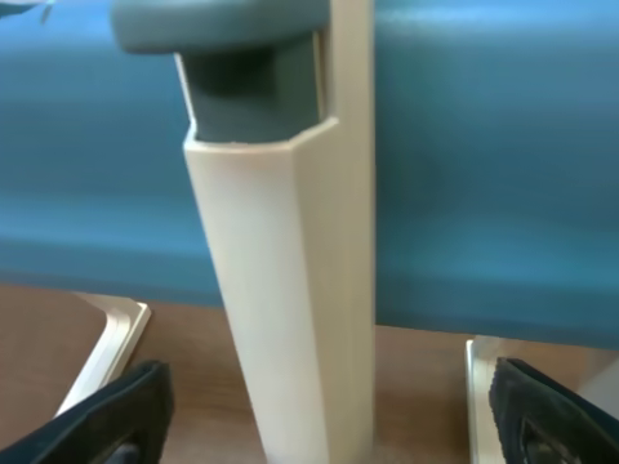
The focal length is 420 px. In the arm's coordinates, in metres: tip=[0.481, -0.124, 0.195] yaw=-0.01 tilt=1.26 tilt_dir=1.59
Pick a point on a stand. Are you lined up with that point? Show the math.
Stand: at (540, 169)
Where the gripper would land if lowered vertically: (332, 363)
Offset right in the image ~ 0.041 m
Offset up in the image ~ 0.015 m
Image right, in the arm's axes = (cos(yaw), sin(yaw)) = (cos(-0.01), sin(-0.01)) = (1.000, -0.010)
Image up, in the arm's axes = (-sin(yaw), cos(yaw)) = (0.010, 1.000)
Move = offset right * image right + offset up * image up = 0.041 * (1.000, -0.010) + 0.015 * (0.010, 1.000) = (0.041, 0.015) m
New position = tip + move = (0.481, -0.124) + (0.041, 0.015) = (0.522, -0.109) m
Length of the move = sqrt(0.041**2 + 0.015**2) = 0.044 m
Lined up (within 0.02 m)? 0.044 >= 0.02, so no
